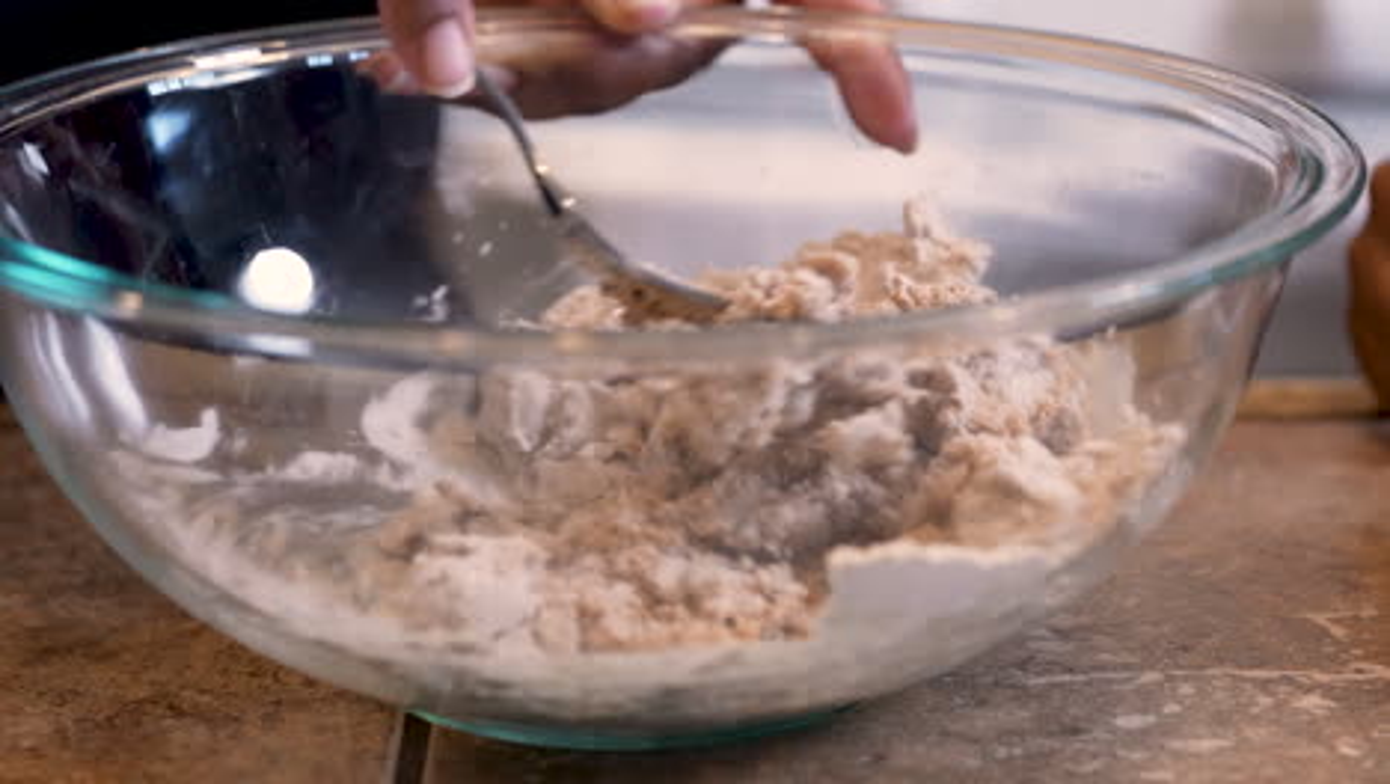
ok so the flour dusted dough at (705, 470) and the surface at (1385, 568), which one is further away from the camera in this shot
The surface at (1385, 568) is deeper.
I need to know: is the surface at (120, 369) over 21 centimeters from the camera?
Yep.
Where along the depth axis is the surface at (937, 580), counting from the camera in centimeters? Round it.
Estimated at 44 centimeters.
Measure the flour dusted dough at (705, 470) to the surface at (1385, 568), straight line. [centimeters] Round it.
Roughly 20 centimeters.
